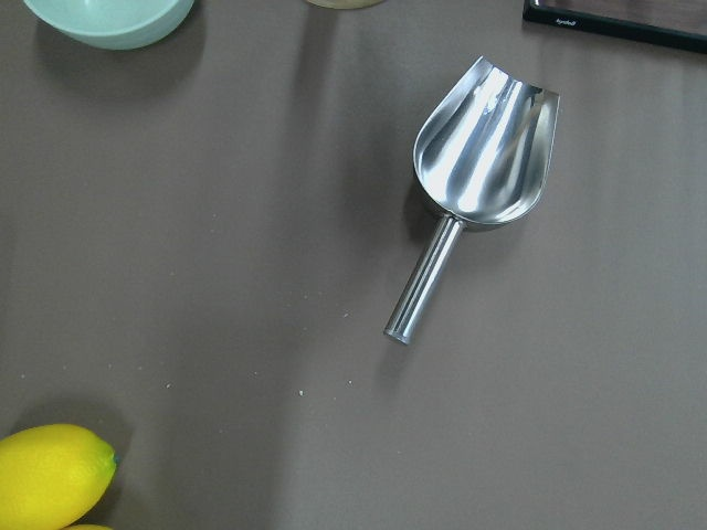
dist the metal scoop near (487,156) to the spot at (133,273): 28 cm
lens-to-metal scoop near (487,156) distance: 38 cm
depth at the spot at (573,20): 41 cm
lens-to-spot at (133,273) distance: 38 cm
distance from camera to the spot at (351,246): 39 cm
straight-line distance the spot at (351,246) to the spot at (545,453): 21 cm
